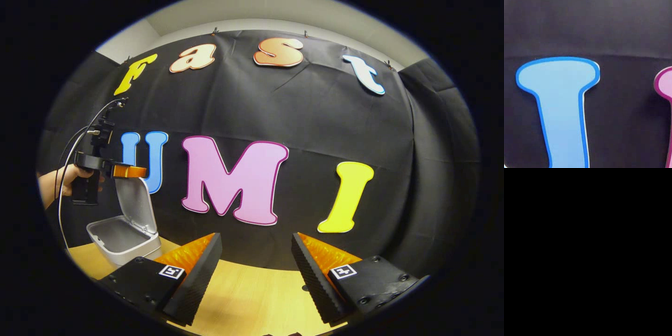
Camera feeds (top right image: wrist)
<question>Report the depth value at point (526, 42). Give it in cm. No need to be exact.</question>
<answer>Along the camera's viewing axis, point (526, 42) is 28 cm out.</answer>
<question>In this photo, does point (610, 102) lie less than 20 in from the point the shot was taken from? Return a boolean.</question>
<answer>True</answer>
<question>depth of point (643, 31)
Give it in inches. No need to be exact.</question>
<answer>Seen from the camera, point (643, 31) lies at a depth of 10 in.</answer>
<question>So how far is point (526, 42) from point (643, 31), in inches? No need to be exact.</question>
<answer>The vector from point (526, 42) to point (643, 31) has a length of 7 in.</answer>
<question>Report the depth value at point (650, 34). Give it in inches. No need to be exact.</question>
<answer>From the lens, point (650, 34) is about 10 in away.</answer>
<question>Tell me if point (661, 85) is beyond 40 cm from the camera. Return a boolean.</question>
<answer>False</answer>
